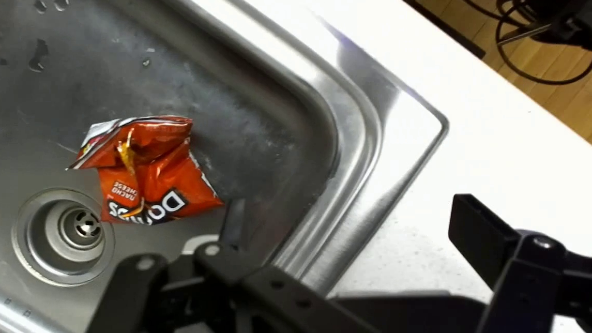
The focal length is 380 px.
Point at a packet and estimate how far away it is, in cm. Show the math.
Location: (156, 188)
Edge pixels: (129, 118), (154, 223)
Size in the image = √((154 - 129)² + (223 - 118)²) = 108 px
Actual size ≈ 10.5 cm
Distance = focal length · actual size / size in the image = 380 · 10.5 / 108 = 36.9 cm
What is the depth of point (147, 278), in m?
0.100
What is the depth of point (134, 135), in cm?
33.0
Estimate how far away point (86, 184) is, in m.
0.417
